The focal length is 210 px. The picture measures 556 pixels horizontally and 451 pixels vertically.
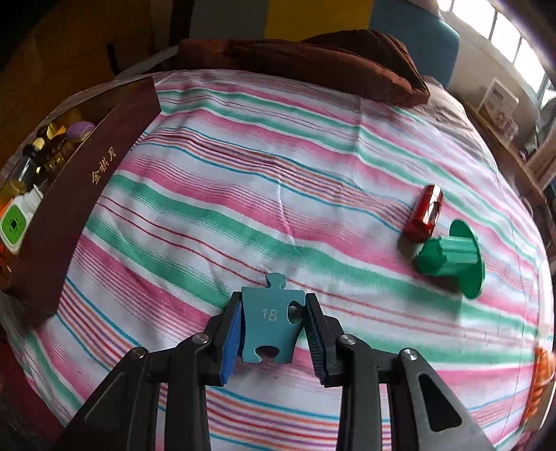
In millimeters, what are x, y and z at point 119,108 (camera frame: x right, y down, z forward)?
(-148, -129, 134)

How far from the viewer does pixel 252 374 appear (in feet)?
0.340

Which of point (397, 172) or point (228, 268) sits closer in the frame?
point (228, 268)

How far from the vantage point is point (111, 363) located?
0.091 m

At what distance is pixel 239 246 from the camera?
0.458ft

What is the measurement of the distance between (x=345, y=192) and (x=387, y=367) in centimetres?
14.1

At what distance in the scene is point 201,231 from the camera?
141mm

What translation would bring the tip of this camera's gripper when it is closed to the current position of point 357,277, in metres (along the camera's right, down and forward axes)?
(0.057, -0.012, 0.008)

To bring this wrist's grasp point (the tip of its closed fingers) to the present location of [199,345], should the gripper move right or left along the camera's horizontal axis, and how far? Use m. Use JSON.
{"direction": "left", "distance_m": 0.029}

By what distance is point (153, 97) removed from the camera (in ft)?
0.607

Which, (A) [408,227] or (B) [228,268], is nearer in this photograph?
(B) [228,268]

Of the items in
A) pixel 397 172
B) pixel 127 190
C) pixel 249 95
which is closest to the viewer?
pixel 127 190

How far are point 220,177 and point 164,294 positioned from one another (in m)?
0.101

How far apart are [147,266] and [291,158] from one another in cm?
14.8

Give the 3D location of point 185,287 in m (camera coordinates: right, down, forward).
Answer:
(-0.055, 0.028, 0.123)

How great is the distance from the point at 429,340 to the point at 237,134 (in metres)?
0.251

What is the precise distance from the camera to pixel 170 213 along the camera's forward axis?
0.477 feet

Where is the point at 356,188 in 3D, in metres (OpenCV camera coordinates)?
(0.073, -0.048, 0.174)

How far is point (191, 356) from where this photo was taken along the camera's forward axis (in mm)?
65

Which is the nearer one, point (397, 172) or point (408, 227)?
point (408, 227)

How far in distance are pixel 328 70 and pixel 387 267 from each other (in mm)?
303

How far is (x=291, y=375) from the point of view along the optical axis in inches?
4.16

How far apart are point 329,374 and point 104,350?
13.6 centimetres

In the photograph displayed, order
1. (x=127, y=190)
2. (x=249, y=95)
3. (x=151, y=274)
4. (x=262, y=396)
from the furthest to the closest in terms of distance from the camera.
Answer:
(x=249, y=95) > (x=127, y=190) > (x=151, y=274) > (x=262, y=396)

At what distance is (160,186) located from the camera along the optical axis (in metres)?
0.154

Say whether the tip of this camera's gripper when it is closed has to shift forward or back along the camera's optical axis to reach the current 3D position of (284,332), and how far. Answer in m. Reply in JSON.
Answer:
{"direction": "back", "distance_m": 0.027}

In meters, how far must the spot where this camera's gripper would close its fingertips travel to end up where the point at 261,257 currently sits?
0.029
